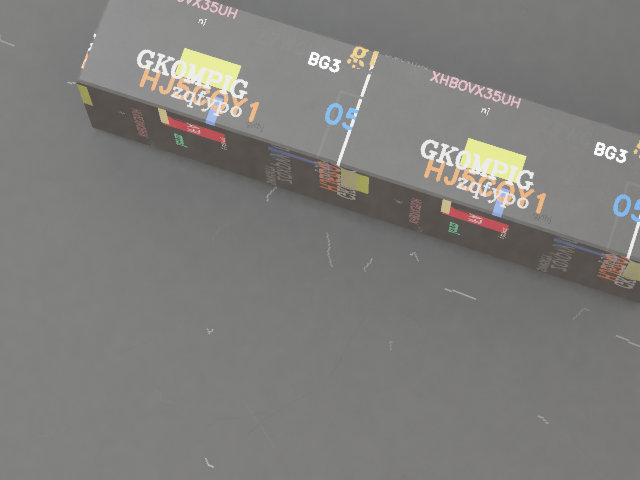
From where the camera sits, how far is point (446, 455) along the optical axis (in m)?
0.661

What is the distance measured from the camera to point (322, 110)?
0.640 metres

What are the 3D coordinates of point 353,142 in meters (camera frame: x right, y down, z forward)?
(0.010, -0.029, 0.638)

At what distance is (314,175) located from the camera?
65.6 cm

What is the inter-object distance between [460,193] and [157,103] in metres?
0.095

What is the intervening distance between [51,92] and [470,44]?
13.7 centimetres

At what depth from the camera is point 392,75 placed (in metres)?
0.643

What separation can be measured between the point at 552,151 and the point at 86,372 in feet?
0.529

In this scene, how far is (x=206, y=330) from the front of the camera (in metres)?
0.672

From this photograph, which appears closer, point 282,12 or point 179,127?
point 179,127

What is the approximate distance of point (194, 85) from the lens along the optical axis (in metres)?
0.643

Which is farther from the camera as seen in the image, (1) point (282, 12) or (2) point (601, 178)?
(1) point (282, 12)

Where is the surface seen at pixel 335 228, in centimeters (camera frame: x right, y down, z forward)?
(0.5, -0.4, 68.0)

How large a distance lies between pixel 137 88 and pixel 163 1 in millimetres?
29

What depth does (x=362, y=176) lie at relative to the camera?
63.9 centimetres

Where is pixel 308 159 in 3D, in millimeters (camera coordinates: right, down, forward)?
(-3, -24, 641)

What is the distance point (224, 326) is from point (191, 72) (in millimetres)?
83

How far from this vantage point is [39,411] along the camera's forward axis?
665 millimetres

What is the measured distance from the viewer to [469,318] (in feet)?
2.205

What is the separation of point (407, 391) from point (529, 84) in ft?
0.357

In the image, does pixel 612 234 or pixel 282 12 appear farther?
pixel 282 12
